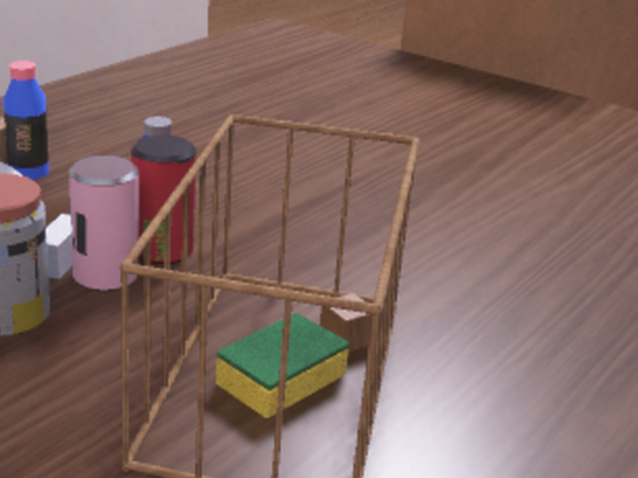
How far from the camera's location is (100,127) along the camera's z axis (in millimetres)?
1344

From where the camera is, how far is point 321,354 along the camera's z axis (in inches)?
33.11

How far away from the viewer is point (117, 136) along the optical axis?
132.2cm

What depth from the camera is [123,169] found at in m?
0.93

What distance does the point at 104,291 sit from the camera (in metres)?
0.96

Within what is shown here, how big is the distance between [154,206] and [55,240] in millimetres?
106

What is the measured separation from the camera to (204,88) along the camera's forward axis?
1519mm

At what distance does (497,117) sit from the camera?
1492mm

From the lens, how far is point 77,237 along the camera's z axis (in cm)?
94.0

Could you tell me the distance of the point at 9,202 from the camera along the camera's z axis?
2.719 feet

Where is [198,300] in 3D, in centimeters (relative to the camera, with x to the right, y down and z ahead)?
(-11.0, 5.6, 89.8)

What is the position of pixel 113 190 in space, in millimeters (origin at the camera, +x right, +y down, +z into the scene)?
(-193, -46, 912)

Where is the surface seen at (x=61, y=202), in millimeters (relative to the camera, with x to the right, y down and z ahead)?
(-301, -43, 1130)
